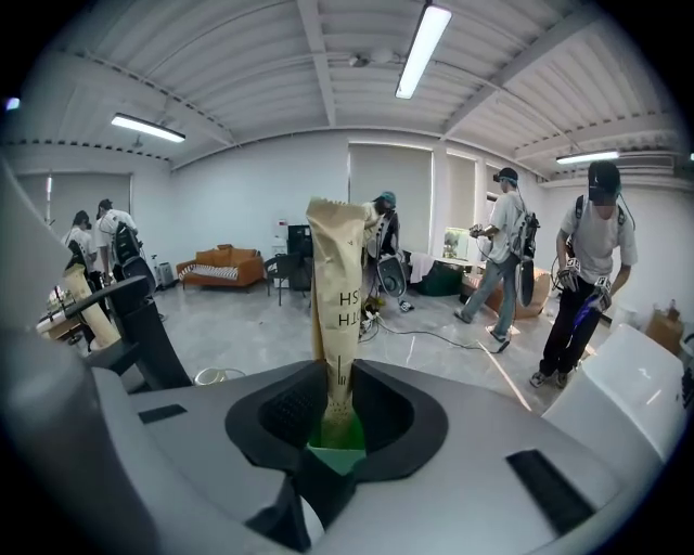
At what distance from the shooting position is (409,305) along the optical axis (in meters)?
2.011

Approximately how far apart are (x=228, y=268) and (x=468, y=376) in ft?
11.270

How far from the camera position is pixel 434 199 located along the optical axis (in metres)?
2.529

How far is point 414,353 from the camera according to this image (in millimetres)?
1268

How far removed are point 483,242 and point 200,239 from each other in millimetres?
5716

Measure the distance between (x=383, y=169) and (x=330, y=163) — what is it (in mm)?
907

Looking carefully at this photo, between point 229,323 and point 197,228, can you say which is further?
point 197,228

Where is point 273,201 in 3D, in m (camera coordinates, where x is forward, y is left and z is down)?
(2.547, 1.229, -1.356)

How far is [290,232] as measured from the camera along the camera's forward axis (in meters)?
2.366

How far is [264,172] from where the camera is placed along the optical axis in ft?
7.856

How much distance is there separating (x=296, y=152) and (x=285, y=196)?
31.37 inches

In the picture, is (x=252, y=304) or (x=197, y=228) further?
(x=197, y=228)

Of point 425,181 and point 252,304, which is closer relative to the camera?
point 252,304

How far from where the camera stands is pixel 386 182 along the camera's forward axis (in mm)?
2535

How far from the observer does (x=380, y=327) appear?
65.29 inches

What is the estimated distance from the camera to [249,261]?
2530 millimetres

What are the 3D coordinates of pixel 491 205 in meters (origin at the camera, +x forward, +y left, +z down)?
(2.587, -3.072, -1.557)

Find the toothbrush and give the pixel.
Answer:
[334, 315]
